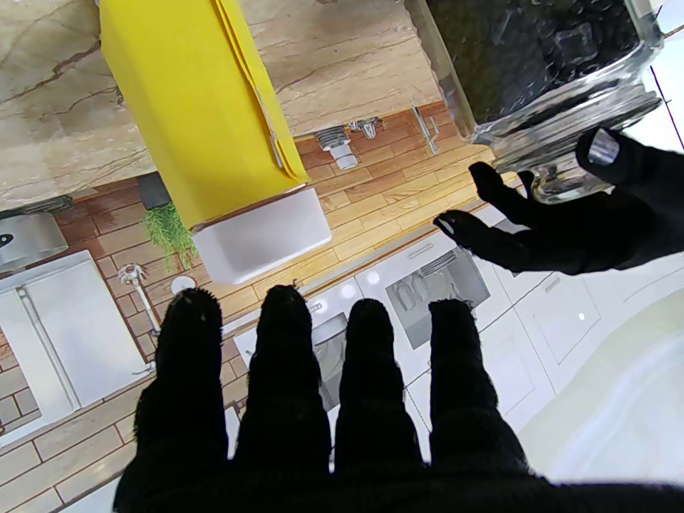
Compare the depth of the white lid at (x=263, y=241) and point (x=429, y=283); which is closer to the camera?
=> The white lid at (x=263, y=241).
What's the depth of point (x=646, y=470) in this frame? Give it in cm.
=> ~86.1 cm.
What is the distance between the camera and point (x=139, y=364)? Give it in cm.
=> ~50.6 cm.
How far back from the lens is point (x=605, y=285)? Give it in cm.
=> ~94.9 cm.
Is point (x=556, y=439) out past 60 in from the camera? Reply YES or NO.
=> NO.
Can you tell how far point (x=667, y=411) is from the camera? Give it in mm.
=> ~938 mm.
